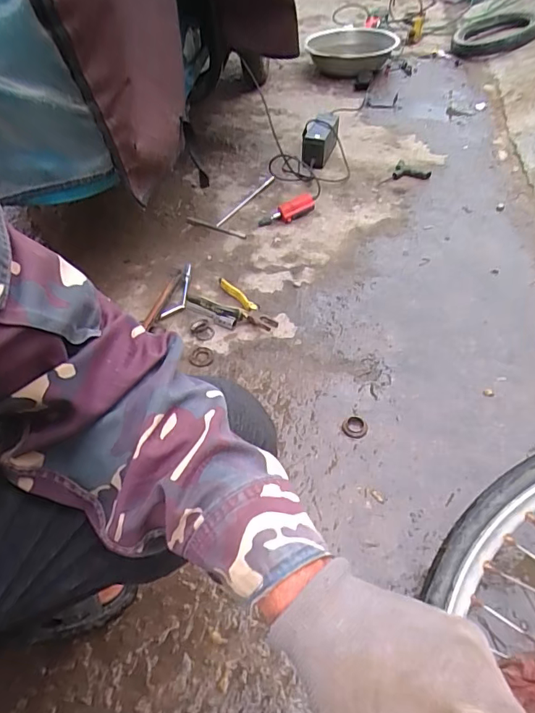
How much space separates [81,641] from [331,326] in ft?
2.151

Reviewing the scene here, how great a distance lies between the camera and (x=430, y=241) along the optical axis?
3.550ft

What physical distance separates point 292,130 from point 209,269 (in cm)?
61.2

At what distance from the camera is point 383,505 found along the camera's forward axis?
0.689 metres

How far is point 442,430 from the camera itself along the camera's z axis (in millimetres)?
768

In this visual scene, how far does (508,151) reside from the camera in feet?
4.201

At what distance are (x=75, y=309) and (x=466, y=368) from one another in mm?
736

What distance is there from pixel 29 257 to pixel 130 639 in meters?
0.523

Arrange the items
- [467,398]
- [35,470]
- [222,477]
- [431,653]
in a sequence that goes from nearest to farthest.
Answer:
[431,653], [222,477], [35,470], [467,398]

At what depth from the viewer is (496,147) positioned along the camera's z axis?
4.280 feet

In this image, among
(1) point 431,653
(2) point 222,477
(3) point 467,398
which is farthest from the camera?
(3) point 467,398

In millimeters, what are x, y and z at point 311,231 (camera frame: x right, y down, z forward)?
(107, -302, 1137)

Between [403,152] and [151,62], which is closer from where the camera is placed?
[151,62]

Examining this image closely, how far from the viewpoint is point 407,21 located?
158.0 cm

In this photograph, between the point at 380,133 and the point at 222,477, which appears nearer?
the point at 222,477

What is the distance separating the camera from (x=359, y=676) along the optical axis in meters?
0.210

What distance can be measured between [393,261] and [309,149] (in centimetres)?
44.2

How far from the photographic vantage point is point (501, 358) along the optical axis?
85.8cm

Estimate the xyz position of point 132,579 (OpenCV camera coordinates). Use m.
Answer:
(-0.123, 0.203, 0.428)

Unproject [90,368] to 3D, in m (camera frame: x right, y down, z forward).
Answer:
(-0.116, 0.008, 0.309)

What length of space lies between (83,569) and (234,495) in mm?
184

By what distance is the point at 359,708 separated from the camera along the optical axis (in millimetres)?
206

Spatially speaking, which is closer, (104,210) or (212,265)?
(212,265)
